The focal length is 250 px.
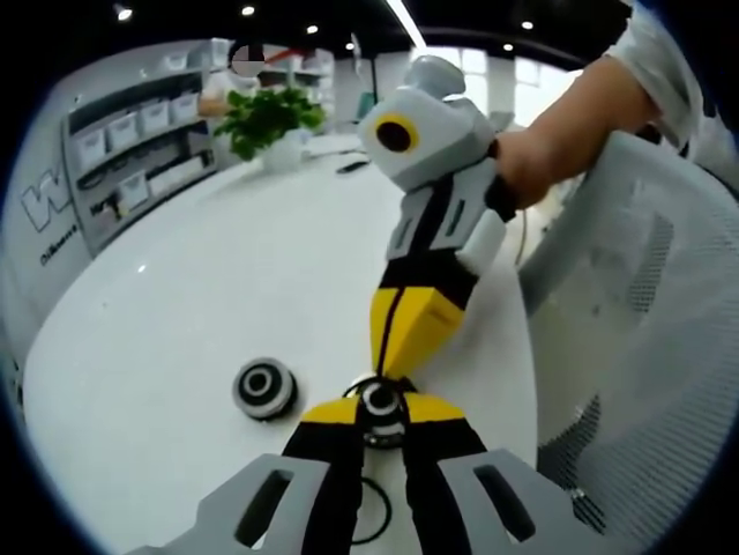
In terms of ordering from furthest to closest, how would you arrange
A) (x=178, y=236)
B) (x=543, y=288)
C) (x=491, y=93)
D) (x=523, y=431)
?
(x=491, y=93) → (x=178, y=236) → (x=543, y=288) → (x=523, y=431)

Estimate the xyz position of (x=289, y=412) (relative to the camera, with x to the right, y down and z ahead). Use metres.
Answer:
(-0.055, 0.081, 0.133)

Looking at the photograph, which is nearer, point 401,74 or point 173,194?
point 173,194

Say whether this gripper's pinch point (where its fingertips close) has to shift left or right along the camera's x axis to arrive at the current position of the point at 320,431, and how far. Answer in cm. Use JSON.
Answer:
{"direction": "left", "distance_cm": 2.3}

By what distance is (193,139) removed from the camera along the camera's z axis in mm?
1737

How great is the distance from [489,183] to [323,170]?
602 millimetres

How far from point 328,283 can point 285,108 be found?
2.022ft

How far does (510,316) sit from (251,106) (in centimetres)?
80.8

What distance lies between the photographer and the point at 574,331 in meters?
1.068

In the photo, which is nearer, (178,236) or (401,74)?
(178,236)

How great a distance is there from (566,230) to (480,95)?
5.127 metres

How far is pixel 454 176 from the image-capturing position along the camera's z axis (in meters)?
0.138

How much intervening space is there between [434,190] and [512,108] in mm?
5246

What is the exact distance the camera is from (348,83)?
3.390 metres

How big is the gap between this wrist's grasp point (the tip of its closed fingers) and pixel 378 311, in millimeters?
48

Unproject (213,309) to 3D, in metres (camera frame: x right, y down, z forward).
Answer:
(-0.168, 0.026, 0.211)

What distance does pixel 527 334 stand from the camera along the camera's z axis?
169mm

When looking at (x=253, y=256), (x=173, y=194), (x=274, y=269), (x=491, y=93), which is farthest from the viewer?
(x=491, y=93)

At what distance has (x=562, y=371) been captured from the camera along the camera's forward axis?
0.909 m

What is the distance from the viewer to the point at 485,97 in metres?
3.365

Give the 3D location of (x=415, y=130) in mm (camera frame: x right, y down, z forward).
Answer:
(22, -89, 121)

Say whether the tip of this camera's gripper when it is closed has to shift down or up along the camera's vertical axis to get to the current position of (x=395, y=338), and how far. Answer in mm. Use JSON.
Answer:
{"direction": "up", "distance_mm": 33}

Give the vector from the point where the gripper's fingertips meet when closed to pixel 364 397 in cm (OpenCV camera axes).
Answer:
(-1.0, 0.3, 0.9)

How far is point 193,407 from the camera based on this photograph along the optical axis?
0.128 meters

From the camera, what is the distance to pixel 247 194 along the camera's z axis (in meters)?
0.520

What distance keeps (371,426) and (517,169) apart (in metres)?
0.188

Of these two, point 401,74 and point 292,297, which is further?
point 401,74
